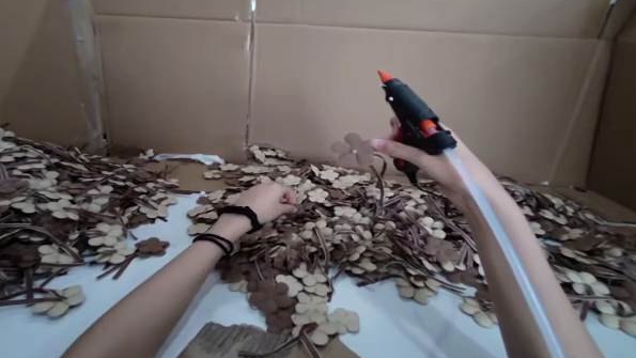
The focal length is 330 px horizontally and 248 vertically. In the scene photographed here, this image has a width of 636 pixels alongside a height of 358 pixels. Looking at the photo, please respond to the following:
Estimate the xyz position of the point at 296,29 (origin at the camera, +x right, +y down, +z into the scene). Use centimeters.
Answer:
(-4.2, -41.3, 62.4)

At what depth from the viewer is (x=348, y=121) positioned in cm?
74.8

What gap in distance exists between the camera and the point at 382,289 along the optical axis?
0.48 m

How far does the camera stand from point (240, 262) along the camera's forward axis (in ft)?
1.55

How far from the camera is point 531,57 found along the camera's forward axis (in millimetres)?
672

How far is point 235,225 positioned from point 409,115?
0.27 m

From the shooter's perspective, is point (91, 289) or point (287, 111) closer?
point (91, 289)

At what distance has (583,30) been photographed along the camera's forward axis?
636 millimetres

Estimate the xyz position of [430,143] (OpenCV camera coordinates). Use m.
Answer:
(0.096, -0.042, 0.291)

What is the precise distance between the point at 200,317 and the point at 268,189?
0.674 ft

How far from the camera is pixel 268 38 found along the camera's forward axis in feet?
2.08

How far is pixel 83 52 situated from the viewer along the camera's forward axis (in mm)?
628

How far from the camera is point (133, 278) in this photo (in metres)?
0.45

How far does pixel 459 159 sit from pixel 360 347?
27.1 centimetres

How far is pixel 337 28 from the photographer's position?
0.63 metres

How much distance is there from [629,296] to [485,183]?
0.35 m

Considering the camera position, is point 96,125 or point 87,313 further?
point 96,125

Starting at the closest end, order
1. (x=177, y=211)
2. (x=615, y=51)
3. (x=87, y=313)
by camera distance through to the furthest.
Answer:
(x=87, y=313), (x=177, y=211), (x=615, y=51)

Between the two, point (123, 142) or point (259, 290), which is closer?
point (259, 290)

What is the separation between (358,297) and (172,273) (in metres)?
0.23

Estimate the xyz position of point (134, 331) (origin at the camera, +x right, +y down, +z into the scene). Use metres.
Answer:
(-0.152, 0.160, 0.314)

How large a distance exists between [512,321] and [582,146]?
72.0cm

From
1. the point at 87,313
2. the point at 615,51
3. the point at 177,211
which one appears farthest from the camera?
the point at 615,51
